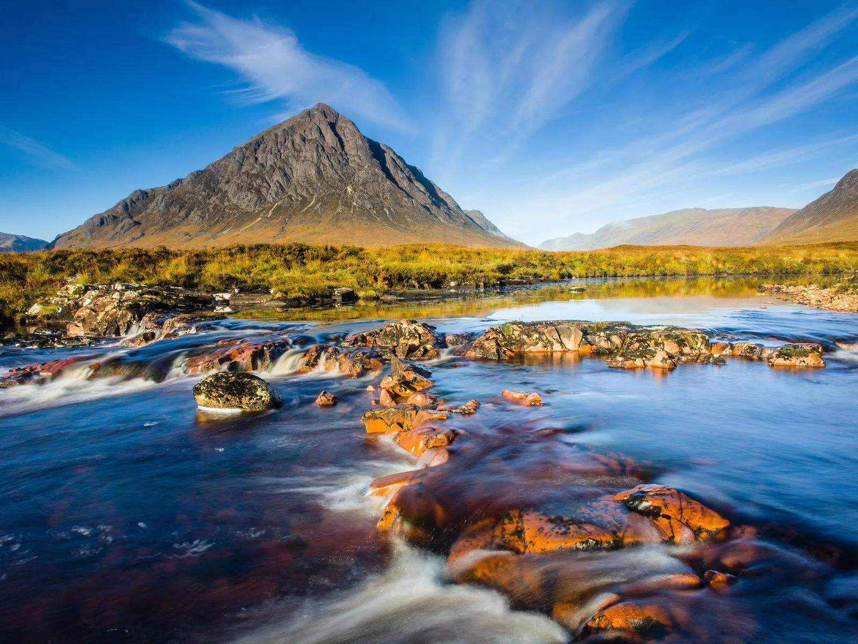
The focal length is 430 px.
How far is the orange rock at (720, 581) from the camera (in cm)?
313.9
